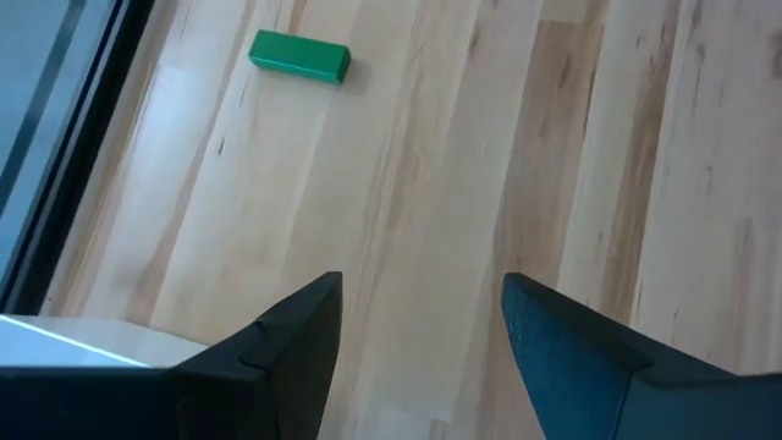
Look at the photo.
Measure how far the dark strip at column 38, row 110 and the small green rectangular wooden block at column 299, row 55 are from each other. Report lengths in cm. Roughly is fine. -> About 24 cm.
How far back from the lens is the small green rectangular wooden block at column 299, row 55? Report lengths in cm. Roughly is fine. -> 29 cm or so.
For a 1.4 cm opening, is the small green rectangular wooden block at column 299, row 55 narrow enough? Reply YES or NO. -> NO.
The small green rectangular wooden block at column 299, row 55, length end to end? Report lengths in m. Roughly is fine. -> I'd put the small green rectangular wooden block at column 299, row 55 at 0.08 m.
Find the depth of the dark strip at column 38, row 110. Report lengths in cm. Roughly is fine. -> It's about 33 cm away.
